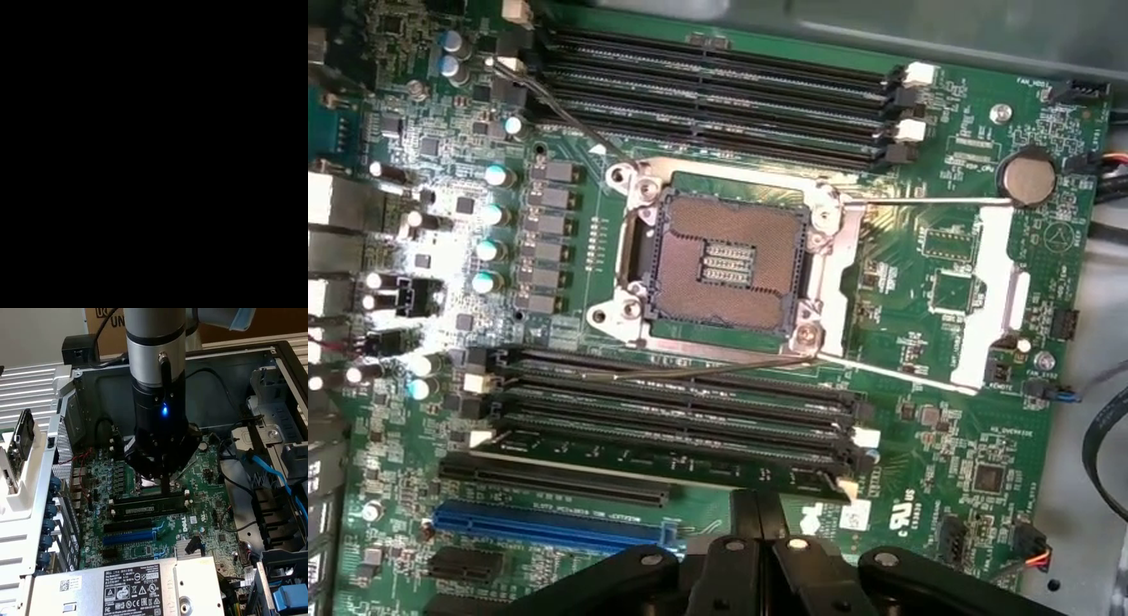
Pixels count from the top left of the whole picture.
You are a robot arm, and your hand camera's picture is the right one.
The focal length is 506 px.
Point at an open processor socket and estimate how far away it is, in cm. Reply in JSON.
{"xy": [718, 257], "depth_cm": 20.2}
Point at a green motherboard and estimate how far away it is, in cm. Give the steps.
Pixel: (936, 294)
Edge pixels: (439, 308), (1062, 365)
Span in the image = √((1062 − 439)² + (365 − 308)²) = 626 px
Actual span ≈ 25.6 cm
Distance from the camera = focal length × actual span ÷ span in the image = 506 × 25.6 ÷ 626 = 20.7 cm
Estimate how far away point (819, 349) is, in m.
0.199
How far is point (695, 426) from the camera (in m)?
0.203
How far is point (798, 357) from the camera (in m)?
0.200
